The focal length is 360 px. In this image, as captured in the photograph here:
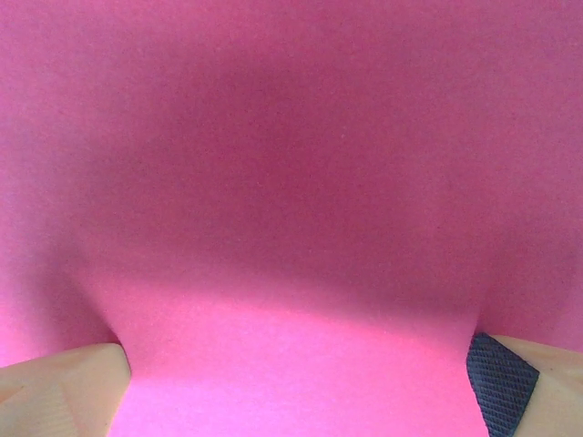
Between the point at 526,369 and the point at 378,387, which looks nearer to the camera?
the point at 526,369

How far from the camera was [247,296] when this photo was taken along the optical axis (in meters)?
0.08

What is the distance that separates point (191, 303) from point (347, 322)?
38 mm

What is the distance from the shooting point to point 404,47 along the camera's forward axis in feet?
0.20

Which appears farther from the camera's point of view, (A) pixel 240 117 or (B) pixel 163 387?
(B) pixel 163 387

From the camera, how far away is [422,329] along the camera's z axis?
0.09 metres

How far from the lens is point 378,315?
87 millimetres

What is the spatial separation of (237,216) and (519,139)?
58 millimetres

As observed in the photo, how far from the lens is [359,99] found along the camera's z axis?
6.5 cm

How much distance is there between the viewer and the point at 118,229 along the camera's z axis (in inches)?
2.95

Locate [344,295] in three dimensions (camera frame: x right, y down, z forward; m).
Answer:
(0.012, 0.018, 0.084)

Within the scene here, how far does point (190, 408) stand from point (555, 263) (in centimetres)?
10.1

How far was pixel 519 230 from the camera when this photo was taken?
0.256 feet

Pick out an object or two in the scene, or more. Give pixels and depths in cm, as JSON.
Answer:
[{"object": "red paper", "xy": [291, 182], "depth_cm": 7.1}]

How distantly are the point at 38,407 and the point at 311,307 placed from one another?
0.06 metres

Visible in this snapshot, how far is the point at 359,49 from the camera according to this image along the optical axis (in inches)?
2.42

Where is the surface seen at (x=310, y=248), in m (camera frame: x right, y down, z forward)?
(0.003, 0.007, 0.078)
